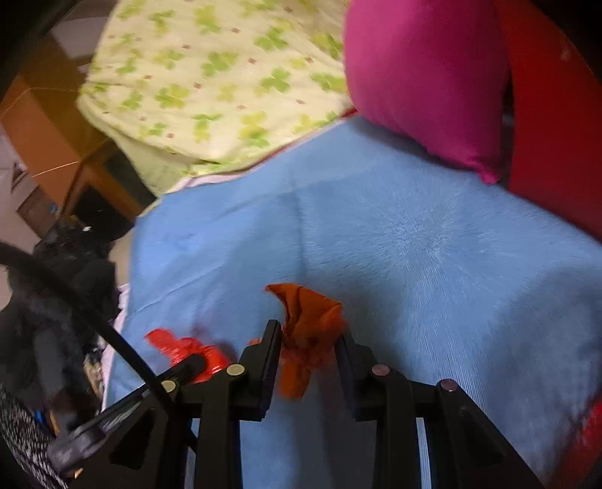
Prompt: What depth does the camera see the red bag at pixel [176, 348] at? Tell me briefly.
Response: From the viewpoint of this photo, the red bag at pixel [176, 348] is 19 centimeters away.

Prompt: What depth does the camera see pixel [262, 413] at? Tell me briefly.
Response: From the viewpoint of this photo, pixel [262, 413] is 6 centimeters away.

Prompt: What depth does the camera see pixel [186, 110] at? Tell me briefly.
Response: From the viewpoint of this photo, pixel [186, 110] is 56 centimeters away.

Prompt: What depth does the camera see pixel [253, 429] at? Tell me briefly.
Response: From the viewpoint of this photo, pixel [253, 429] is 15 centimeters away.

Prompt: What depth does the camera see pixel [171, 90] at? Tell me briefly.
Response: From the viewpoint of this photo, pixel [171, 90] is 51 centimeters away.

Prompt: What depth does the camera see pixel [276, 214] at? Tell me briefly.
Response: From the viewpoint of this photo, pixel [276, 214] is 32 centimeters away.

